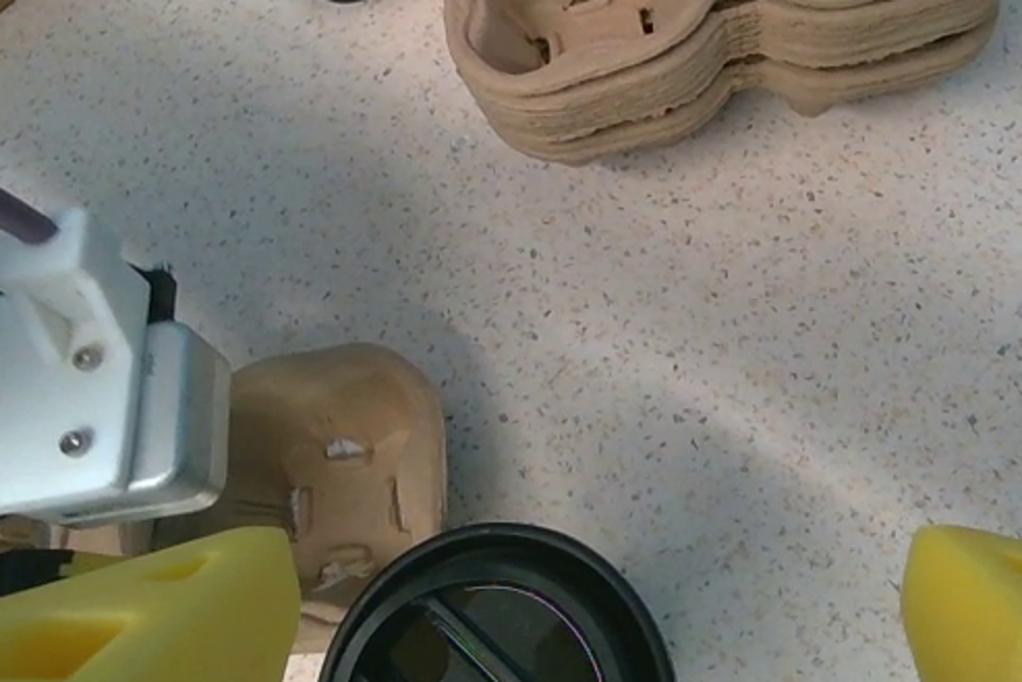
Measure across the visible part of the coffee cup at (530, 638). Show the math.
True span ≈ 8.2 cm
Endpoints: (334, 638), (662, 638)
Span in pixels = 662 − 334 = 328 px
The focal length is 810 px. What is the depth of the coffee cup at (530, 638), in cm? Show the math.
Depth = focal length × true span ÷ span in pixels = 810 × 8.2 ÷ 328 = 20.2 cm
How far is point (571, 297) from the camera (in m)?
0.350
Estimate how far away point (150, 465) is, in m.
0.181
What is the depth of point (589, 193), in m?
0.370
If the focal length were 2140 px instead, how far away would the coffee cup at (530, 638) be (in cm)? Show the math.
Depth = focal length × true span ÷ span in pixels = 2140 × 8.2 ÷ 328 = 53.5 cm
